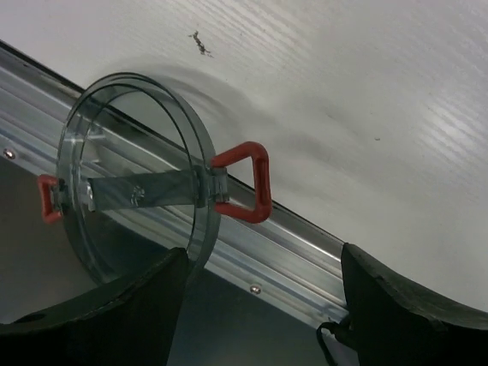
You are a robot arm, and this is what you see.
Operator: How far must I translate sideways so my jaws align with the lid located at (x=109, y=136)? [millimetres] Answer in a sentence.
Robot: The side offset from the fingertips to the lid located at (x=109, y=136) works out to 117mm left.
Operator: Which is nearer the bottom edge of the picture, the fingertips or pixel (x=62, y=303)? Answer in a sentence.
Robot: Pixel (x=62, y=303) is nearer the bottom of the picture than the fingertips.
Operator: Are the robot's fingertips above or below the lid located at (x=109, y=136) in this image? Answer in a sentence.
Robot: The robot's fingertips appear below the lid located at (x=109, y=136) in the image.
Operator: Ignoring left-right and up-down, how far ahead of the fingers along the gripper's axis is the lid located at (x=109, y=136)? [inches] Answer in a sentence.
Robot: The gripper's remaining advance to be level with the lid located at (x=109, y=136) is 4.7in.
